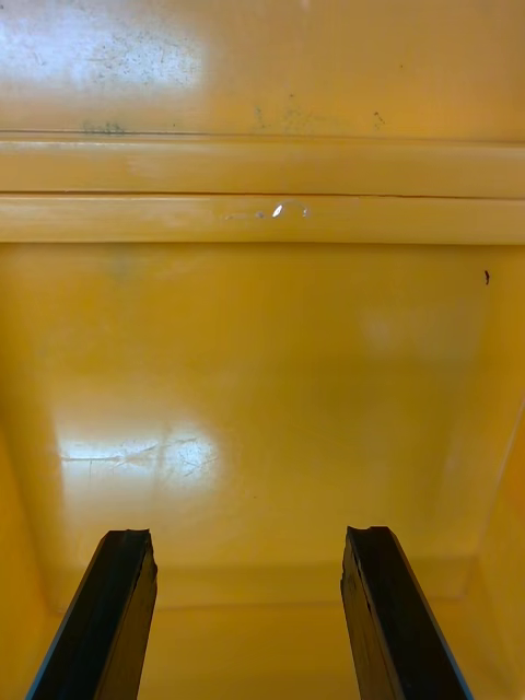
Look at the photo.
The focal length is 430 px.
**When you look at this picture and think about how far things are from the camera, which would you say is nearer, the spot at pixel (153, 209) or the spot at pixel (171, 20)?**
the spot at pixel (153, 209)

**What distance separates the spot at pixel (333, 671) from the camera?**
29 cm

**For this image, determine the depth of the spot at pixel (233, 261).**
21 cm

